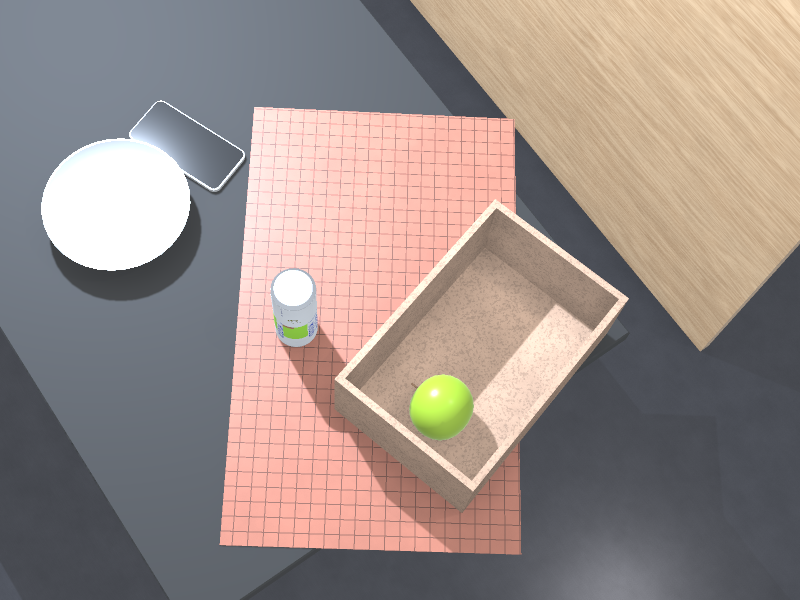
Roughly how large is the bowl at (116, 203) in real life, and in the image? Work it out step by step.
Real span: about 18.4 cm
Opposite edges: (65, 255), (166, 154)
Span in pixels = sqrt((166 - 65)^2 + (255 - 154)^2) = 143 px
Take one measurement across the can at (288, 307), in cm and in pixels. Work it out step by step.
Real span: about 5.1 cm
Opposite edges: (273, 309), (316, 305)
Span in pixels = sqrt((316 - 273)^2 + (309 - 305)^2) = 43 px
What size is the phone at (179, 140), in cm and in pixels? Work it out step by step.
Real span: about 14.9 cm
Opposite edges: (142, 117), (232, 174)
Span in pixels = sqrt((232 - 142)^2 + (174 - 117)^2) = 107 px
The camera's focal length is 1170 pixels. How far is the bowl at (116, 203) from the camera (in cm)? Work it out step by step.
Depth = focal length * real span / span in pixels = 1170 * 18.4 / 143 = 150.5 cm
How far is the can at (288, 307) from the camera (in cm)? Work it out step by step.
Depth = focal length * real span / span in pixels = 1170 * 5.1 / 43 = 138.8 cm
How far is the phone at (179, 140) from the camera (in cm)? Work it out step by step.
Depth = focal length * real span / span in pixels = 1170 * 14.9 / 107 = 162.9 cm
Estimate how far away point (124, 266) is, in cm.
145.3
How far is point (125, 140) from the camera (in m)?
1.509
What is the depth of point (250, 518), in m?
1.376
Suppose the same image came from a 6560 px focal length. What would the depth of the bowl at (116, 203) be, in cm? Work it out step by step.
Depth = focal length * real span / span in pixels = 6560 * 18.4 / 143 = 844.1 cm
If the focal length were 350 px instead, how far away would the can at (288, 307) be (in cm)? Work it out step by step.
Depth = focal length * real span / span in pixels = 350 * 5.1 / 43 = 41.5 cm
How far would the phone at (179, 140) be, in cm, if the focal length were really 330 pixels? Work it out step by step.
Depth = focal length * real span / span in pixels = 330 * 14.9 / 107 = 46.0 cm
